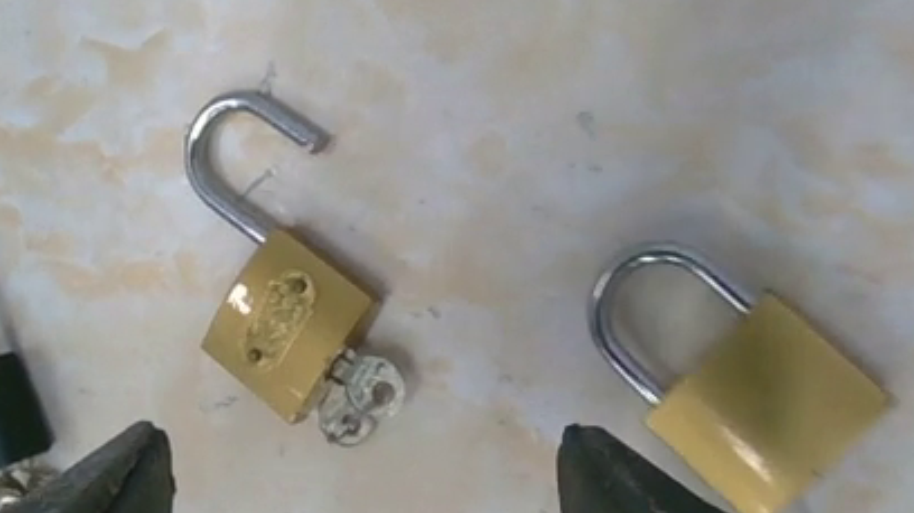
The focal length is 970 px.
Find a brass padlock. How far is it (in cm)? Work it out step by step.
Position in the image: (762, 415)
Opposite edges: (609, 265), (829, 466)
Span in pixels = √((829 - 609)² + (466 - 265)²) = 298 px
True span ≈ 5.8 cm
Depth = focal length · true span / span in pixels = 970 · 5.8 / 298 = 18.9 cm
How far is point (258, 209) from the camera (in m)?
0.240
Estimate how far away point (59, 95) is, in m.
0.260
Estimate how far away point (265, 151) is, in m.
0.237
